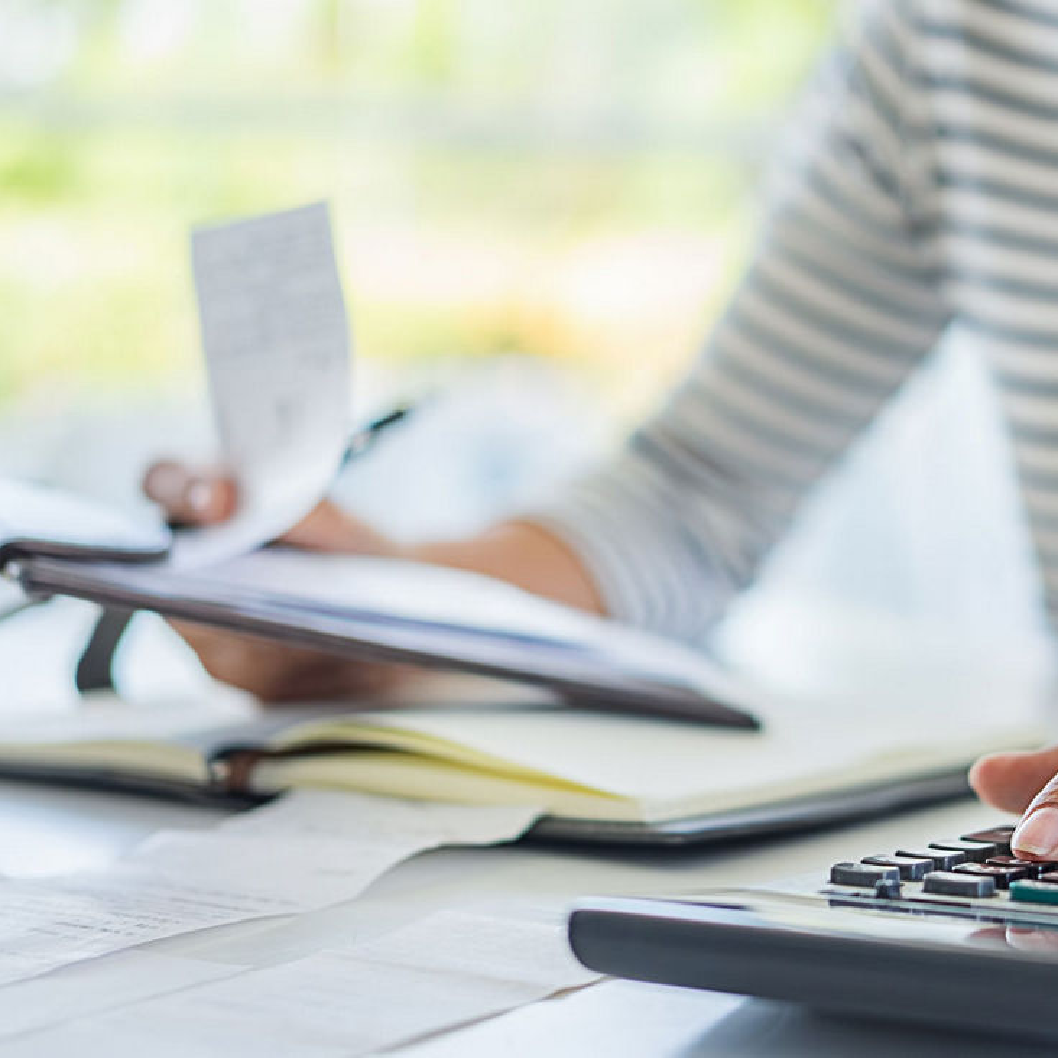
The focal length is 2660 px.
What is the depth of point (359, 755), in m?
0.707
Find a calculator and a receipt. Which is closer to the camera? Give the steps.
Calculator: at (1028, 938), depth ≈ 48.4 cm
Receipt: at (271, 372), depth ≈ 78.9 cm
Compare the depths: 48.4 < 78.9
Closer to the camera: calculator
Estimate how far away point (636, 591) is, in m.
1.041
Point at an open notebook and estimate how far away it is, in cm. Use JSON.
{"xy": [519, 760], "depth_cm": 66.6}
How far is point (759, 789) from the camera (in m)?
0.661
